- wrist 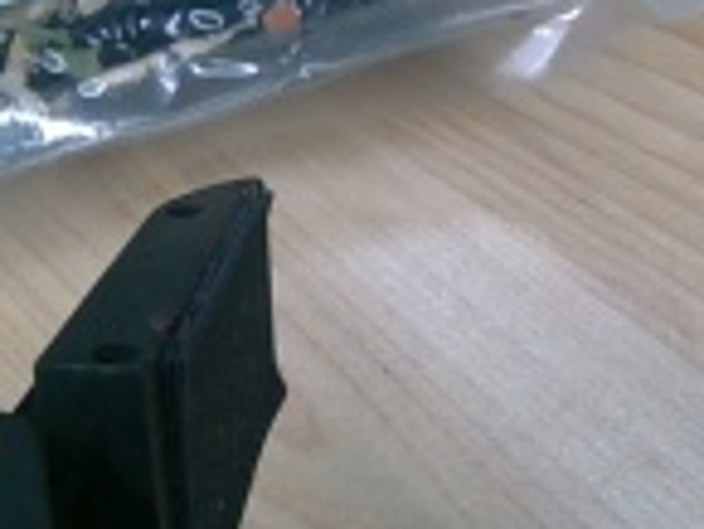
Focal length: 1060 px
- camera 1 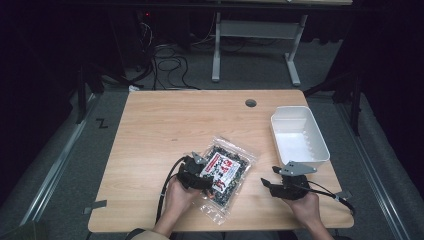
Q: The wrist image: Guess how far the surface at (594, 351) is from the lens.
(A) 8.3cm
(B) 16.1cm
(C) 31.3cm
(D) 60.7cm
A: B
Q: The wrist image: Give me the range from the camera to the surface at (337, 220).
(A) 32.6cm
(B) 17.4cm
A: B
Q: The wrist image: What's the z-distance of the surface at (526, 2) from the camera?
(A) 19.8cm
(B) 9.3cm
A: A
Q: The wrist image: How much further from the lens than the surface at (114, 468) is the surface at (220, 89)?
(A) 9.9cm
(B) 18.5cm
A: A
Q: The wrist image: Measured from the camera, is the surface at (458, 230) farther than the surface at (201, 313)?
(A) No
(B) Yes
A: B
